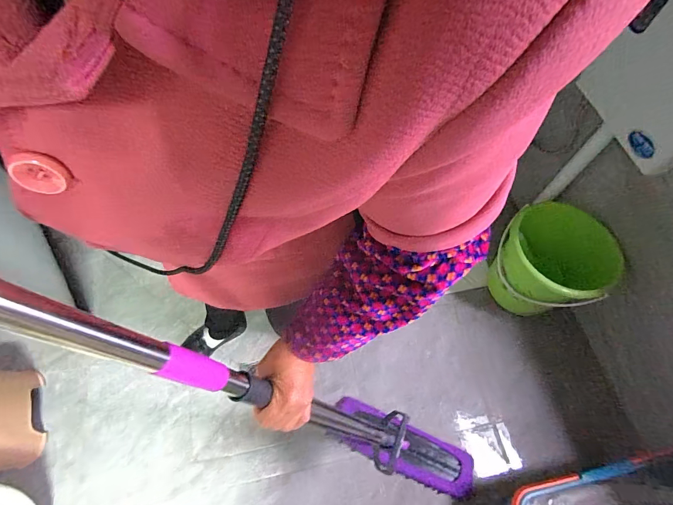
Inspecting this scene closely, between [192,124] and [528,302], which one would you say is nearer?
[192,124]

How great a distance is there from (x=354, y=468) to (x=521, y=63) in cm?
118.5

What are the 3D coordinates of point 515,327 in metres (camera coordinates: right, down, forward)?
(0.645, 0.270, 1.298)

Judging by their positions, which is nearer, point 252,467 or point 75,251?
point 252,467

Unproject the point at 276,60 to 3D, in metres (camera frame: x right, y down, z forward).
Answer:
(-0.020, -0.064, 0.121)

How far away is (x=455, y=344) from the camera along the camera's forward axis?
48.99 inches

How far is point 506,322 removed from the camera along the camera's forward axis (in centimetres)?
130.1

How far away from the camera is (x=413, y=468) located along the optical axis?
3.478 feet

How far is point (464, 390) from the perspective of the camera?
3.868 ft

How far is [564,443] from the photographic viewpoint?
1.112 metres

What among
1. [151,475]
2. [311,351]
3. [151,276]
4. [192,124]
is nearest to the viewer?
[192,124]

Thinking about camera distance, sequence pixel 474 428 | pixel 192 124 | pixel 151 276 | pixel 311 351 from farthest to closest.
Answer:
1. pixel 151 276
2. pixel 474 428
3. pixel 311 351
4. pixel 192 124

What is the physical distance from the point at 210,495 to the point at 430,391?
70.7cm

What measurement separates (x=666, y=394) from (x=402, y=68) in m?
1.404

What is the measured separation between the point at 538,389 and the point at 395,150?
4.455 ft

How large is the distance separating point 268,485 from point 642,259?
4.068ft

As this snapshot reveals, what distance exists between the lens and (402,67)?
0.116 m

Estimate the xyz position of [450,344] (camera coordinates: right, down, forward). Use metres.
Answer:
(0.392, 0.319, 1.242)

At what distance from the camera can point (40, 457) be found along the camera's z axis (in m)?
1.022

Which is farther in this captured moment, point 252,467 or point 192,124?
point 252,467

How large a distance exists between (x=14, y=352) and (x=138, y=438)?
1.543 ft

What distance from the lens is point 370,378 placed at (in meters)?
1.156

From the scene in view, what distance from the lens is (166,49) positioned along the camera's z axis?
125 millimetres
